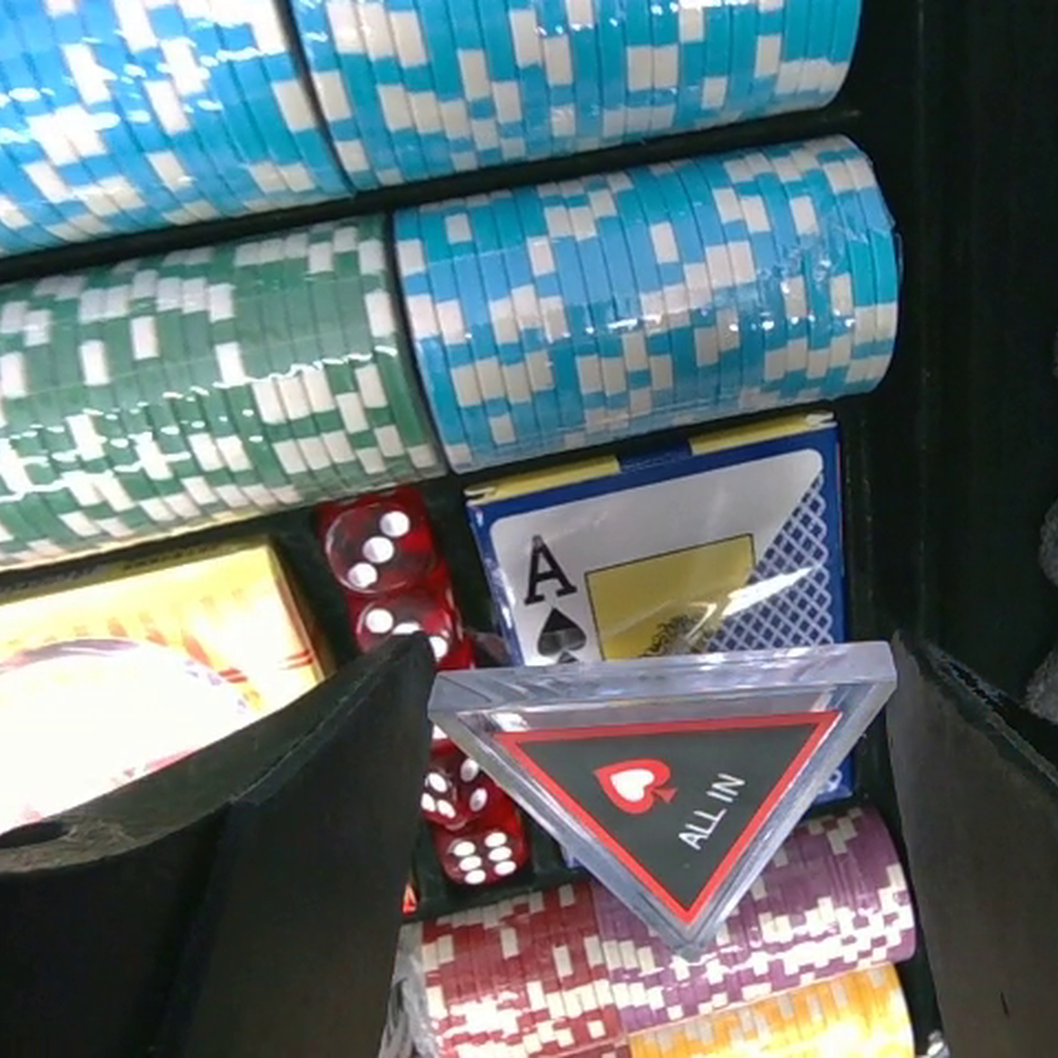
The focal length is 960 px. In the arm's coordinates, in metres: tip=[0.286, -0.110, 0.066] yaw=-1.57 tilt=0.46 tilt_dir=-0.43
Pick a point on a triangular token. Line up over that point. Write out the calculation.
Triangular token: pixel (662, 754)
Going straight down, the gripper lands at: (657, 711)
Gap right in the picture ≈ -0.004 m
Gap up in the picture ≈ 0.006 m (as if seen from straight overhead; perspective puts the point's pixel below the landing spot)
Picture right, in the arm's axes = (cos(yaw), sin(yaw)) = (cos(-1.57), sin(-1.57)) = (0.001, -1.000)
Picture up, in the arm's axes = (-sin(yaw), cos(yaw)) = (1.000, 0.001)
Move = gap right × picture right + gap up × picture up = -0.004 × (0.001, -1.000) + 0.006 × (1.000, 0.001) = (0.006, 0.004) m
New position = tip + move = (0.286, -0.110) + (0.006, 0.004) = (0.292, -0.106) m
Distance to move = √(0.006² + 0.004²) = 0.007 m
Lined up before the move (within 0.02 m)? 0.007 < 0.02, so yes
